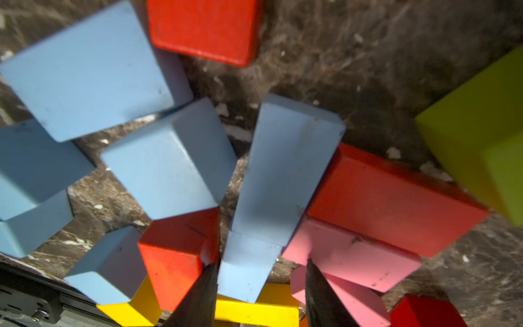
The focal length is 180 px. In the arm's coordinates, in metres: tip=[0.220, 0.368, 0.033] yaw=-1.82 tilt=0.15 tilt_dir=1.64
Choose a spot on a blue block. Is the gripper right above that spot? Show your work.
Blue block: pixel (248, 269)
Where the gripper would land: (261, 260)
Offset right in the image: about -0.008 m
Offset up in the image: about -0.009 m
Image right, in the arm's axes = (cos(yaw), sin(yaw)) = (cos(-1.82), sin(-1.82)) = (-0.247, -0.969)
Image up, in the arm's axes = (-sin(yaw), cos(yaw)) = (0.969, -0.247)
Move = offset right * image right + offset up * image up = -0.008 * (-0.247, -0.969) + (-0.009) * (0.969, -0.247) = (-0.007, 0.010) m
Target = tip + move = (0.220, 0.368) + (-0.007, 0.010) = (0.213, 0.378) m
Distance to move = sqrt((-0.007)^2 + 0.010^2) = 0.012 m
Lined up (within 0.02 m)? 0.012 < 0.02, so yes
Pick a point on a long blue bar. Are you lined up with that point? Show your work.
Long blue bar: pixel (282, 169)
Where the gripper would land: (261, 260)
Offset right in the image: about 0.008 m
Offset up in the image: about 0.056 m
Image right, in the arm's axes = (cos(yaw), sin(yaw)) = (cos(-1.82), sin(-1.82)) = (-0.247, -0.969)
Image up, in the arm's axes = (-sin(yaw), cos(yaw)) = (0.969, -0.247)
Move = offset right * image right + offset up * image up = 0.008 * (-0.247, -0.969) + 0.056 * (0.969, -0.247) = (0.052, -0.022) m
Target = tip + move = (0.220, 0.368) + (0.052, -0.022) = (0.272, 0.346) m
Distance to move = sqrt(0.052^2 + (-0.022)^2) = 0.056 m
Lined up (within 0.02 m)? 0.056 >= 0.02, so no
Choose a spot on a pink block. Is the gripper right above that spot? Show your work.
Pink block: pixel (350, 255)
Where the gripper would land: (261, 260)
Offset right in the image: about 0.043 m
Offset up in the image: about 0.014 m
Image right, in the arm's axes = (cos(yaw), sin(yaw)) = (cos(-1.82), sin(-1.82)) = (-0.247, -0.969)
Image up, in the arm's axes = (-sin(yaw), cos(yaw)) = (0.969, -0.247)
Move = offset right * image right + offset up * image up = 0.043 * (-0.247, -0.969) + 0.014 * (0.969, -0.247) = (0.003, -0.045) m
Target = tip + move = (0.220, 0.368) + (0.003, -0.045) = (0.223, 0.323) m
Distance to move = sqrt(0.003^2 + (-0.045)^2) = 0.045 m
Lined up (within 0.02 m)? 0.045 >= 0.02, so no
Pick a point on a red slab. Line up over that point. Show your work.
Red slab: pixel (390, 198)
Where the gripper would land: (261, 260)
Offset right in the image: about 0.049 m
Offset up in the image: about 0.048 m
Image right, in the arm's axes = (cos(yaw), sin(yaw)) = (cos(-1.82), sin(-1.82)) = (-0.247, -0.969)
Image up, in the arm's axes = (-sin(yaw), cos(yaw)) = (0.969, -0.247)
Move = offset right * image right + offset up * image up = 0.049 * (-0.247, -0.969) + 0.048 * (0.969, -0.247) = (0.034, -0.059) m
Target = tip + move = (0.220, 0.368) + (0.034, -0.059) = (0.254, 0.309) m
Distance to move = sqrt(0.034^2 + (-0.059)^2) = 0.068 m
Lined up before the move (within 0.02 m)? 0.068 >= 0.02, so no
